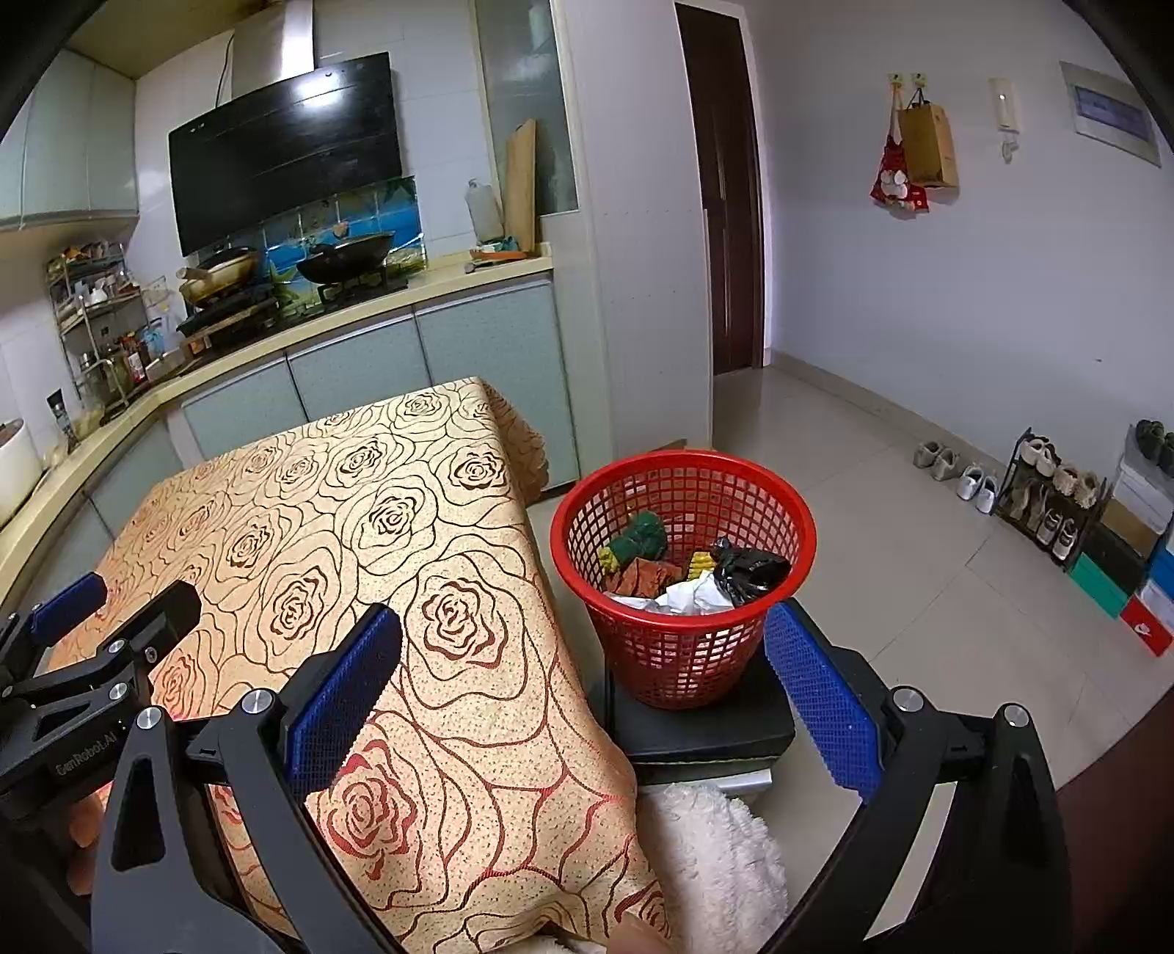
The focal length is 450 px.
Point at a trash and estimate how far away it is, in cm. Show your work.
Location: (646, 538)
Endpoints: (598, 551), (665, 531)
Span in the image = sqrt((665 - 598)^2 + (551 - 531)^2) = 70 px
Actual span: about 6.7 cm
Depth = focal length * actual span / span in the image = 450 * 6.7 / 70 = 43.1 cm
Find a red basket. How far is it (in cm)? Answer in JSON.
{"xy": [670, 660], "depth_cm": 31.2}
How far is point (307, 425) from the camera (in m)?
0.596
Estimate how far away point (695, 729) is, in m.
0.370
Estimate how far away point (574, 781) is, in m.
0.183
